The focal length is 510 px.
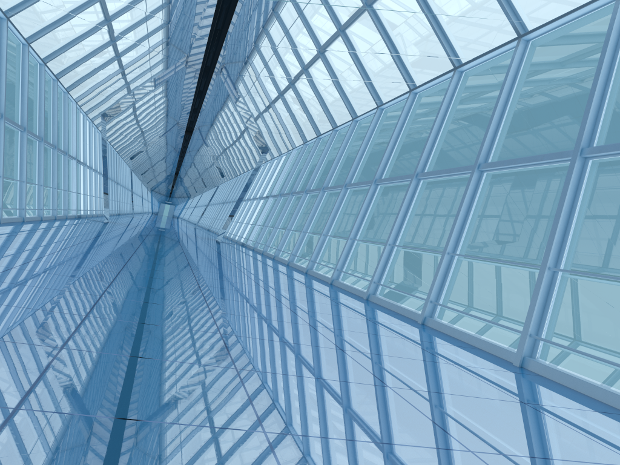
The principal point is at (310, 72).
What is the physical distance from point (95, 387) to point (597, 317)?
4907 centimetres

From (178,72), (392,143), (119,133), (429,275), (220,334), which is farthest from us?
(429,275)

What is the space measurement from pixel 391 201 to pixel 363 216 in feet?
70.1

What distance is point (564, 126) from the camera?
4525 centimetres

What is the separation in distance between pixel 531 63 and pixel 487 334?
910 inches

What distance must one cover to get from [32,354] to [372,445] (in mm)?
1800

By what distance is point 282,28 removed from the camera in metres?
7.71

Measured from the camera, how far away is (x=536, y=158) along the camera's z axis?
20.9 ft

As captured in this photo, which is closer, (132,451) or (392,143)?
(132,451)

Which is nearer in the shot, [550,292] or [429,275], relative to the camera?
[550,292]

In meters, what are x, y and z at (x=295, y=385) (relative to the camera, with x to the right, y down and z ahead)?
(-0.08, 1.82, 2.98)

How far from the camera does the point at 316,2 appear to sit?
678 cm

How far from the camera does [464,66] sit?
9954 mm

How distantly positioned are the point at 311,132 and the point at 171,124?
4.90m

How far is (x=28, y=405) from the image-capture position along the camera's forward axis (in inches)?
81.1

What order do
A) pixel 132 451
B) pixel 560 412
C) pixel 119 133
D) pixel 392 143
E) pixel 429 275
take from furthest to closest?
1. pixel 429 275
2. pixel 119 133
3. pixel 392 143
4. pixel 560 412
5. pixel 132 451

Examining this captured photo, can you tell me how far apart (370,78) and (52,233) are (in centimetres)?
743

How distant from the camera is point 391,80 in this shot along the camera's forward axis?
11040mm

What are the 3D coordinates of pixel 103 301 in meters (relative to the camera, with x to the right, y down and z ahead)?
(-1.80, 1.99, 4.45)

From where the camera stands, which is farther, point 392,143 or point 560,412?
point 392,143

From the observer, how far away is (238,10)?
22.9 feet

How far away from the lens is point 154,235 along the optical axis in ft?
57.8

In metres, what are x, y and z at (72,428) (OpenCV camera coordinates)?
(-0.89, 1.34, 1.93)
